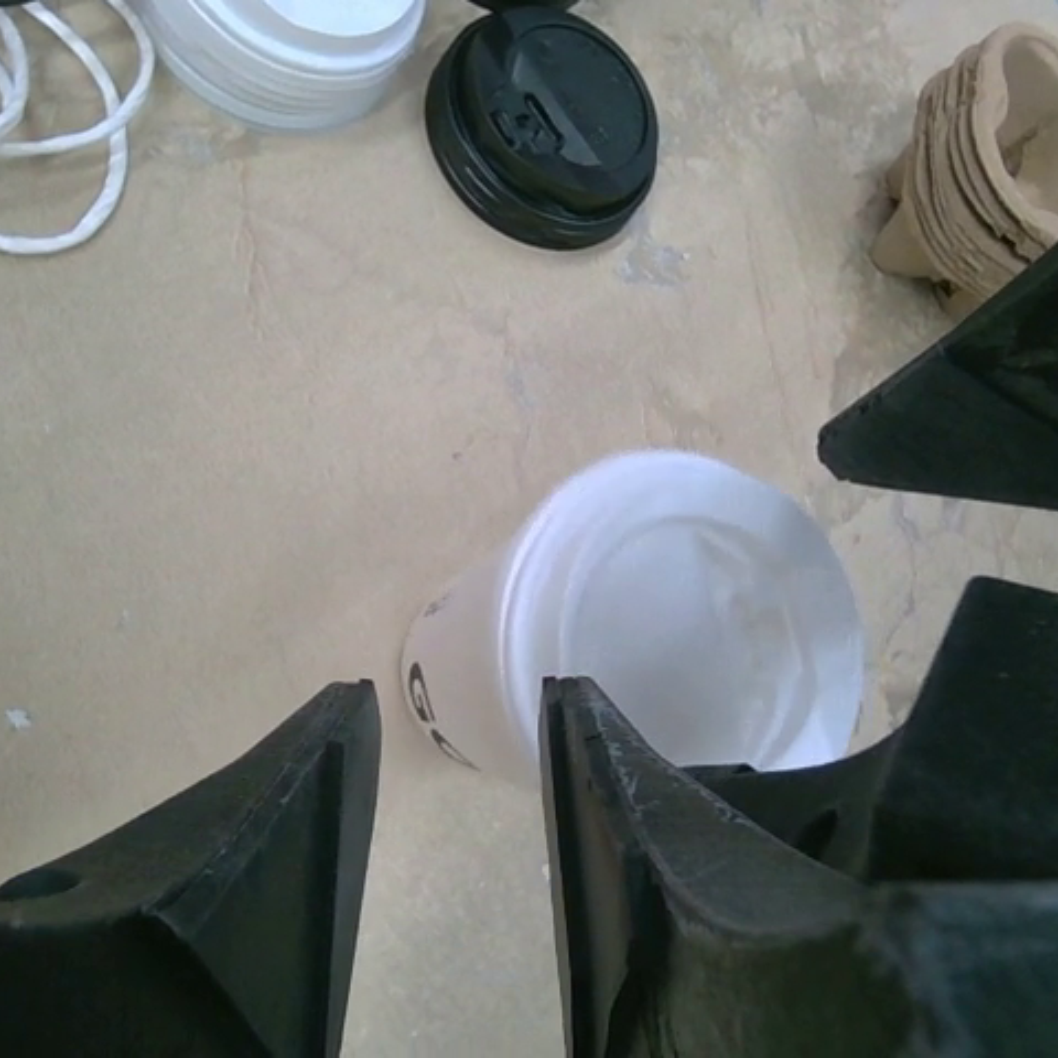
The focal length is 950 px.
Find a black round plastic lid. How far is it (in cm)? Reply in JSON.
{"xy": [541, 104], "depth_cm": 33.9}
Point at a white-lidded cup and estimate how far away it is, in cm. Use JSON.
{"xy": [664, 589], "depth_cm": 18.1}
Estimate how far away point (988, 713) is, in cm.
6.5
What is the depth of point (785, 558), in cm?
19.3
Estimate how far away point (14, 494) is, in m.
0.26
